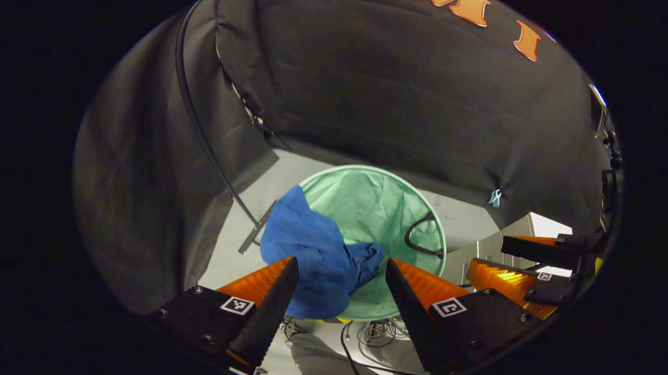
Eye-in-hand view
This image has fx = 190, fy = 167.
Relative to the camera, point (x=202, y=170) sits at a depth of 22.5 inches.
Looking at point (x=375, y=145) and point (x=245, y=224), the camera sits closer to point (x=245, y=224).
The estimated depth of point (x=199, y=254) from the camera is 21.2 inches.
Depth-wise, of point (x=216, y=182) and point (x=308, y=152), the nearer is point (x=216, y=182).
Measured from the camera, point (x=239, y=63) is 20.2 inches away.
